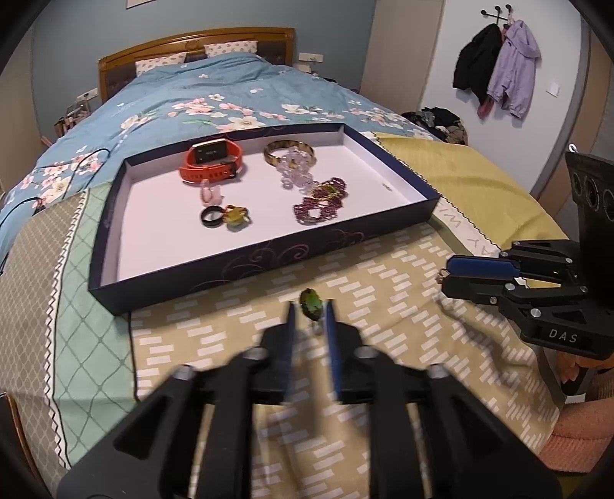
From the camera, how far is point (503, 193)? Use a full sentence.
The camera sees point (503, 193) at a depth of 12.6 inches.
What's the distance from my viewpoint to the dark blue tray seen at (269, 261)? Use a full sentence.
Relative to the camera, the dark blue tray seen at (269, 261) sits at a depth of 6.0 inches.
Estimate how far from the lens point (474, 96) is. Use a full sentence.
The camera is separated from point (474, 96) by 44.3 inches.
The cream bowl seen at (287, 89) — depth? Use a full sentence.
I don't see a cream bowl.
